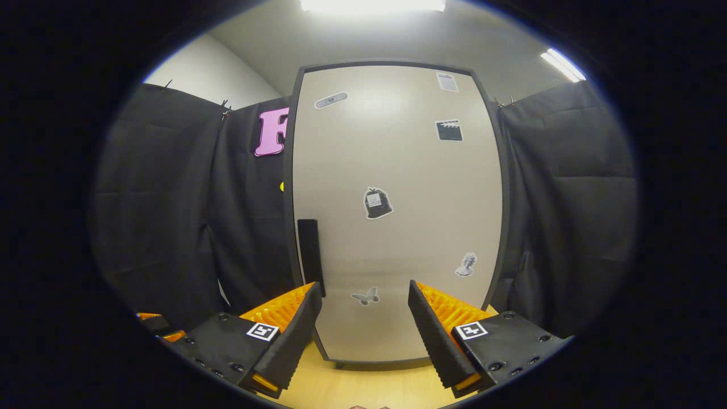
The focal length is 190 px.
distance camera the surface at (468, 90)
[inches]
9.3 inches
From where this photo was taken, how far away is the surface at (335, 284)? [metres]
0.272 metres
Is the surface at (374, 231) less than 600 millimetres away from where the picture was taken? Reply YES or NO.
YES
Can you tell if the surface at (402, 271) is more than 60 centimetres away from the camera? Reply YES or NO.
NO
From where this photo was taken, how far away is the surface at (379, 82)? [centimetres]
24.5 centimetres
